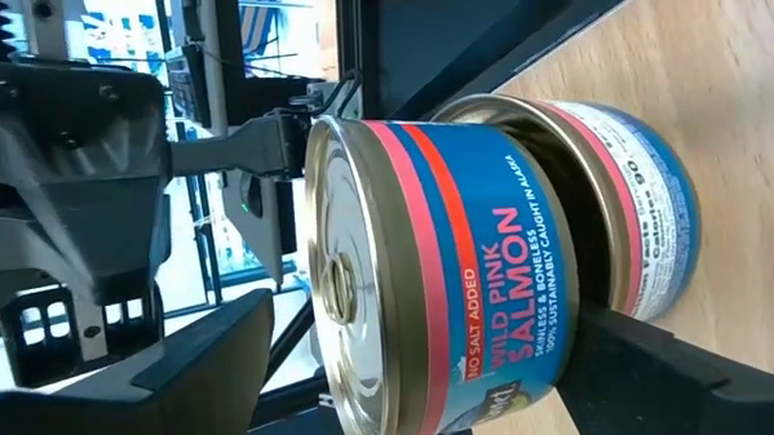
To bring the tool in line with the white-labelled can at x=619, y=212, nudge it right.
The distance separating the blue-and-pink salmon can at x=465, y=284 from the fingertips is 34 mm.
